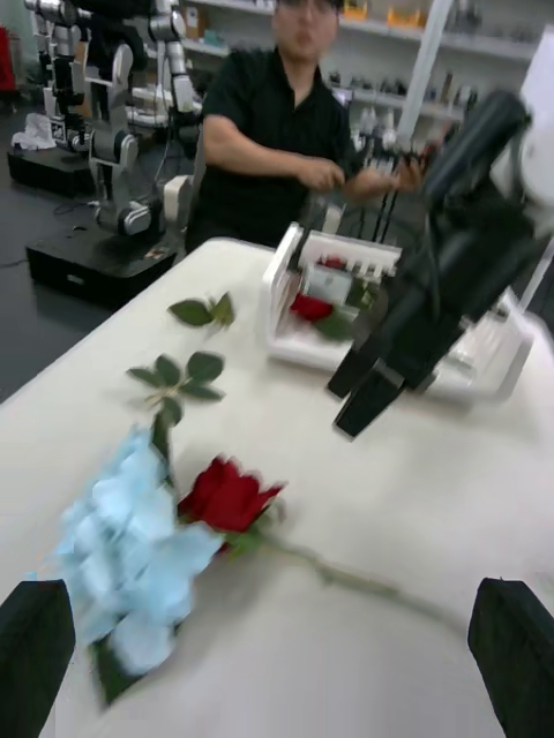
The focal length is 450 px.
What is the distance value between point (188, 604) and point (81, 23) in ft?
7.63

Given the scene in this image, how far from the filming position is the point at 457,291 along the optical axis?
0.34m

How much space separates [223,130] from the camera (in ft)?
3.77

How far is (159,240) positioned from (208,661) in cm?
233.5

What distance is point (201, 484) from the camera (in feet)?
1.28

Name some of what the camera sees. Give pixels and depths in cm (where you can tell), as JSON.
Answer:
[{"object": "red flower", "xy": [309, 306]}, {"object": "rose", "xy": [225, 496], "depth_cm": 38.3}]

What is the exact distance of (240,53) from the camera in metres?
1.18

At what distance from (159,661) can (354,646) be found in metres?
0.16

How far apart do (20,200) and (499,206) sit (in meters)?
3.67

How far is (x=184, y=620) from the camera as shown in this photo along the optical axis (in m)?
0.36

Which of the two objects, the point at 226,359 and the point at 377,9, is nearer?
the point at 226,359

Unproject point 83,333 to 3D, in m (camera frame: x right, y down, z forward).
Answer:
(-0.854, -0.159, 2.021)

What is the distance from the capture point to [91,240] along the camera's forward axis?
2.30 m

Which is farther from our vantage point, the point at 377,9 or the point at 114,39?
the point at 377,9

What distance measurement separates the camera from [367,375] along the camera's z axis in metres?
0.36

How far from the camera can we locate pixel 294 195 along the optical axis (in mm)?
1349

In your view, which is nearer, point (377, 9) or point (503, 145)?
point (503, 145)

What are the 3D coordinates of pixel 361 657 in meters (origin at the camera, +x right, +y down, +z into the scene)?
(0.069, 0.228, 0.353)
